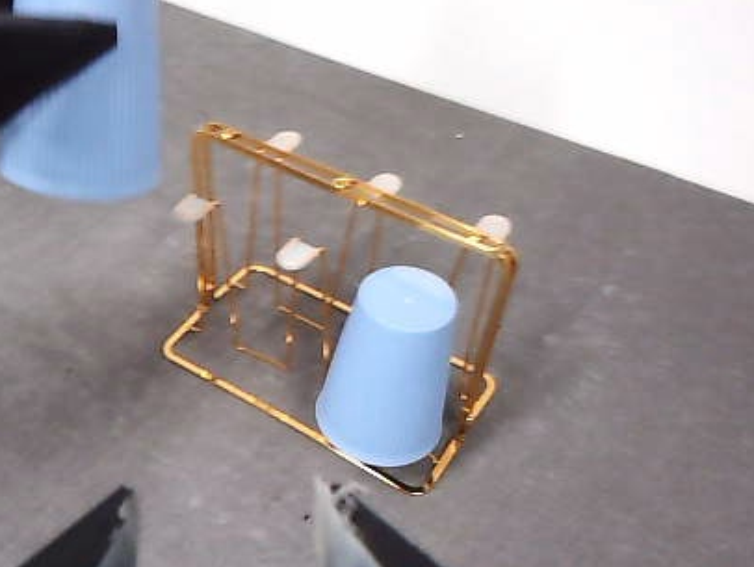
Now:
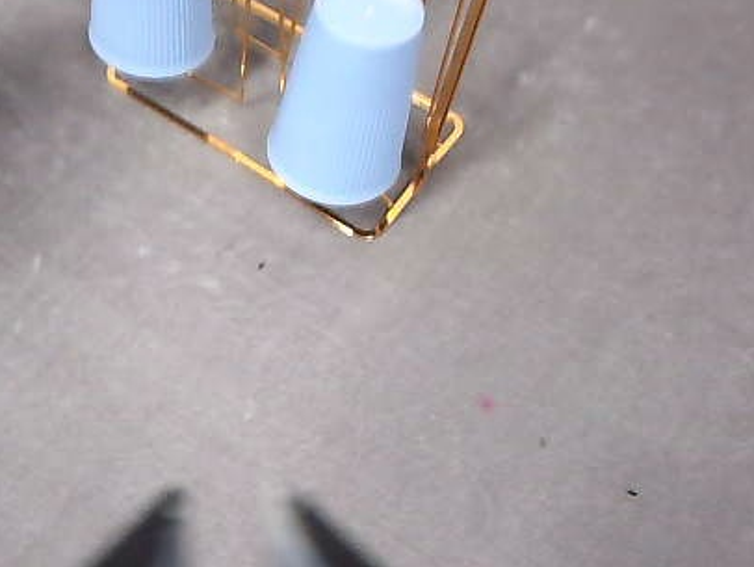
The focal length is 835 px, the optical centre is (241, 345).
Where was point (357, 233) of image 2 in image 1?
[404, 489]
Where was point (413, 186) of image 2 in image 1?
[454, 443]
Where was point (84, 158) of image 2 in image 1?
[143, 415]
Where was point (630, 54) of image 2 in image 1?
[648, 317]
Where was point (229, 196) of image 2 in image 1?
[276, 449]
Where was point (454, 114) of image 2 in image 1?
[487, 374]
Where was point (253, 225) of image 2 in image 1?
[298, 478]
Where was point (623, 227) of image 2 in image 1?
[658, 482]
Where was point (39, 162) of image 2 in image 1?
[102, 418]
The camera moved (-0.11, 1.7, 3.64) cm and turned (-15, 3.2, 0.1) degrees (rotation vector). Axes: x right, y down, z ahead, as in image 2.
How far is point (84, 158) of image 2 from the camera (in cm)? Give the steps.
In image 1: (143, 415)
Lens distortion: small
Without the rotation = (143, 415) rotated by (15, -3.2, -0.1) degrees = (93, 194)
Shift in y = 194 - 158 = 36 px
Pixels from centre = 194 - 345 = -151 px
Depth = (focal length · move down - pixels from centre · move ahead) / shift = (835 · 1.7 - (-151) · 3.64) / 36 = (1419.5 - (-549.64)) / 36 = 1969.14 / 36 = 54.7 cm
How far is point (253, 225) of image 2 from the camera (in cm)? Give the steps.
In image 1: (298, 478)
Lens distortion: small
Without the rotation = (298, 478) rotated by (15, -3.2, -0.1) degrees = (251, 258)
Shift in y = 258 - 225 = 33 px
Pixels from centre = 258 - 345 = -87 px
Depth = (focal length · move down - pixels from centre · move ahead) / shift = (835 · 1.7 - (-87) · 3.64) / 33 = (1419.5 - (-316.68)) / 33 = 1736.18 / 33 = 52.6 cm
